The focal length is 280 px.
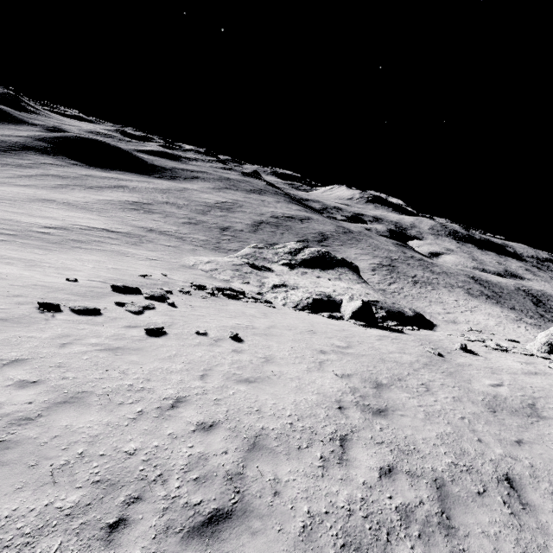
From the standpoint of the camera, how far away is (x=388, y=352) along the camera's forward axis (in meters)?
13.8

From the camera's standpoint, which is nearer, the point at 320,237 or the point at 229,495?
the point at 229,495

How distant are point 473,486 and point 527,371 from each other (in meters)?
12.0

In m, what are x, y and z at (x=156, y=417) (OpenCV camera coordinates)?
(-2.61, 3.09, 6.04)

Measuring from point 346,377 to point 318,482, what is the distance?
5063 mm

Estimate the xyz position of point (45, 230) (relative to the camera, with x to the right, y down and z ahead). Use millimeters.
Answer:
(-23014, -4603, 27531)

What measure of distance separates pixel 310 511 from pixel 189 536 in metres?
2.06

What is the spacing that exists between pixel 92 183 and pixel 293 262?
7032 centimetres

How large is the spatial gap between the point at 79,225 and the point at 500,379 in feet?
138

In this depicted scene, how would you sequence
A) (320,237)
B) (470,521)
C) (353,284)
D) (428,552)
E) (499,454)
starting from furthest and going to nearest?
(320,237), (353,284), (499,454), (470,521), (428,552)

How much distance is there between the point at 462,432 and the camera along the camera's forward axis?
8203mm

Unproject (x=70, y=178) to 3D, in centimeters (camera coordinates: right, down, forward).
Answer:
(-5935, -2824, 7962)

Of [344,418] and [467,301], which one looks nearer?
[344,418]

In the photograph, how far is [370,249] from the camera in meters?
79.0

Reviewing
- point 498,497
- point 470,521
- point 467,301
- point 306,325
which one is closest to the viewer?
point 470,521

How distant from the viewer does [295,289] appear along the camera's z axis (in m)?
28.6

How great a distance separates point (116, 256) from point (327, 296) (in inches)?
762

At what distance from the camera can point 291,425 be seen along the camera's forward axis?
6832 millimetres

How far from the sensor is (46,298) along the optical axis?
11.4 meters

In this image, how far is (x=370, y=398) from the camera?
902 centimetres

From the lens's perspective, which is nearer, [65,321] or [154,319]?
[65,321]

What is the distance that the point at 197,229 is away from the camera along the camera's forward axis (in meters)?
55.8

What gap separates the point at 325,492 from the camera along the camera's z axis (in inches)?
209
